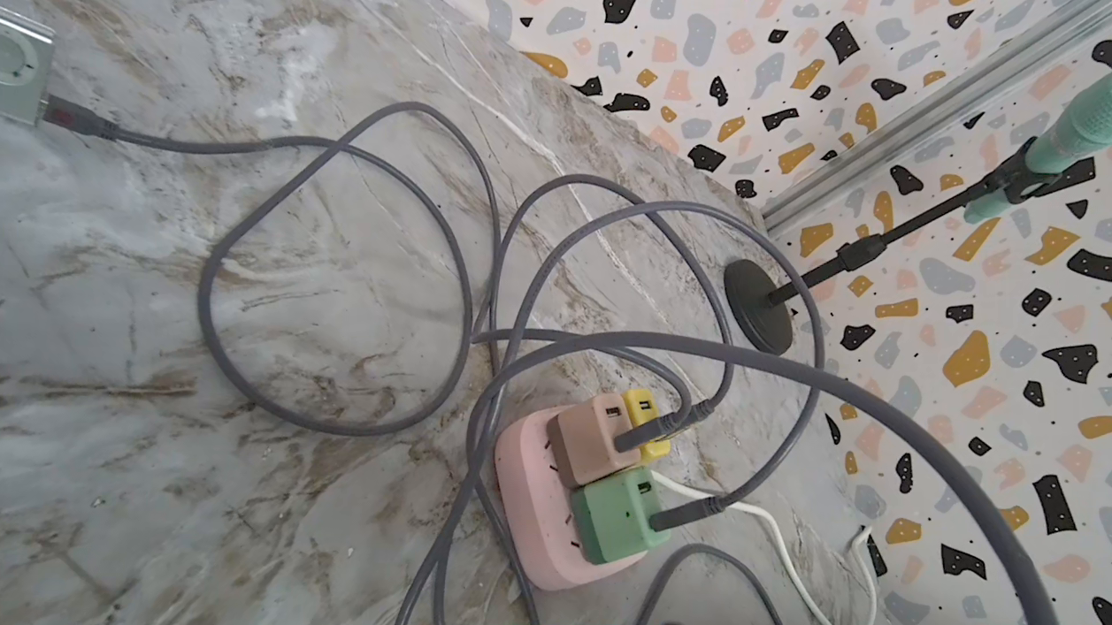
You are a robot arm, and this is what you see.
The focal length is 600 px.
range to the green charger @ (612,505)	329 millimetres
the green charger @ (612,505) grasp width	48 millimetres
camera range to the pink power block @ (530,486)	335 millimetres
